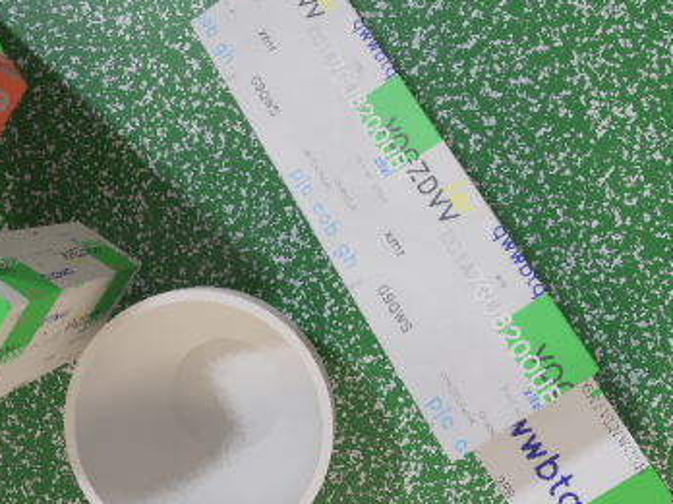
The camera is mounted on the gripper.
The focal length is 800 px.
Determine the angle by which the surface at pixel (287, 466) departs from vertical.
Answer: About 40°
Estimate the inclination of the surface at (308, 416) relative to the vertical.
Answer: About 41°
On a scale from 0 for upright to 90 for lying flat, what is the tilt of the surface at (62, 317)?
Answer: About 0°
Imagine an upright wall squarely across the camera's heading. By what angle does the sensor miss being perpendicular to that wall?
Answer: About 9°
